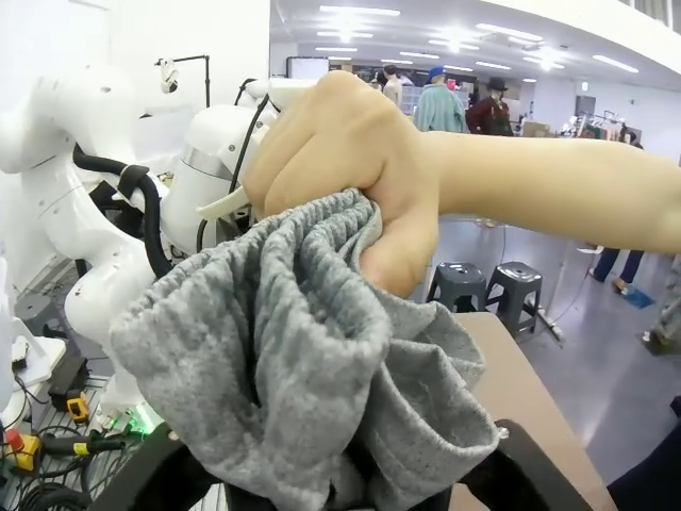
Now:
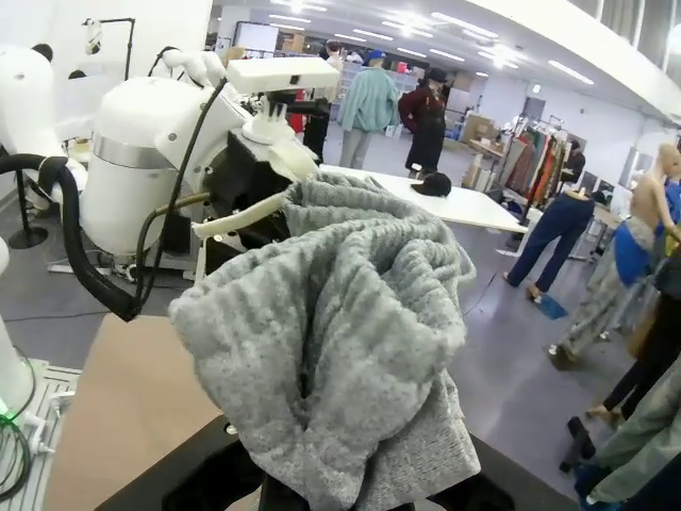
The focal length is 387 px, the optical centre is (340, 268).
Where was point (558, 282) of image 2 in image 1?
[639, 273]
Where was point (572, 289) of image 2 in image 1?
[653, 277]
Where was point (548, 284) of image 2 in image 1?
[632, 276]
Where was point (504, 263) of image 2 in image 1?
[591, 261]
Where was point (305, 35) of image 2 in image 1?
[353, 64]
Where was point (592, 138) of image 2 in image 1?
[646, 128]
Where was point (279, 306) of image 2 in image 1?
moved
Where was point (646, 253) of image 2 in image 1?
out of view
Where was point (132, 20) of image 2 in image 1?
[206, 57]
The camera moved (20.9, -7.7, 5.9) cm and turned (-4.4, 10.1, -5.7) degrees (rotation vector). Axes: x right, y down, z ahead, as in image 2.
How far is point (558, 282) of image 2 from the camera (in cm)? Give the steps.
In image 1: (639, 273)
Lens distortion: too large to triangulate
Estimated depth: about 357.1 cm
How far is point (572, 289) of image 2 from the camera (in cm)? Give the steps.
In image 1: (653, 277)
Lens distortion: too large to triangulate
Estimated depth: about 350.3 cm
